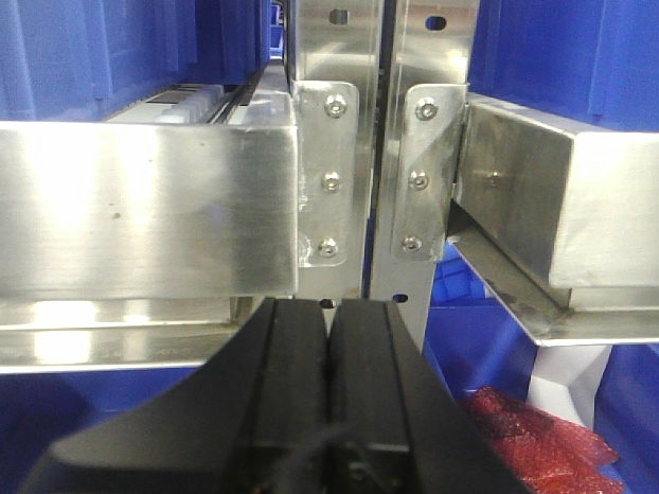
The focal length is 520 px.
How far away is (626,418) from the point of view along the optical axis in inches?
32.74

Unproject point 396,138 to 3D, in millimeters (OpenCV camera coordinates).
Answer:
(37, -60, 287)

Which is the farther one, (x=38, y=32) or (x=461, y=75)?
(x=461, y=75)

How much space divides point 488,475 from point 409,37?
0.916 feet

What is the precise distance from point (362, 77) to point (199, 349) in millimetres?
166

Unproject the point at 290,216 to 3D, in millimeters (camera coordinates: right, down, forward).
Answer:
(-16, -13, 217)

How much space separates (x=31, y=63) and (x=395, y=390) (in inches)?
9.22

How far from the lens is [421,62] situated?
0.301 metres

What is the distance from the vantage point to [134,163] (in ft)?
0.627

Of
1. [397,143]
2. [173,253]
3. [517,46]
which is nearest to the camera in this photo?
[173,253]

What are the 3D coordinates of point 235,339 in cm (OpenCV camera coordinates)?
(-1.7, 1.6, 9.3)

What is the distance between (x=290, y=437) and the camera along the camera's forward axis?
0.073 metres

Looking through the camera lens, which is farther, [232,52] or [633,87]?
[232,52]

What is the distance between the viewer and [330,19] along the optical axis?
0.303 m

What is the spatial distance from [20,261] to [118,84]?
201 millimetres

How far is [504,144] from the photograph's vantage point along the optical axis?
0.948ft

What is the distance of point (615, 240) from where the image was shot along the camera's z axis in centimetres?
23.3

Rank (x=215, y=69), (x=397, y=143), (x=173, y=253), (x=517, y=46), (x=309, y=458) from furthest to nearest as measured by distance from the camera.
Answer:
(x=215, y=69), (x=517, y=46), (x=397, y=143), (x=173, y=253), (x=309, y=458)

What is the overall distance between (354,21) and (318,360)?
255mm

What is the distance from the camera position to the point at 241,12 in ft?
2.371

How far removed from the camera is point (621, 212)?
22.6 cm

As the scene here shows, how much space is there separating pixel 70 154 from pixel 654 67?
32.4cm
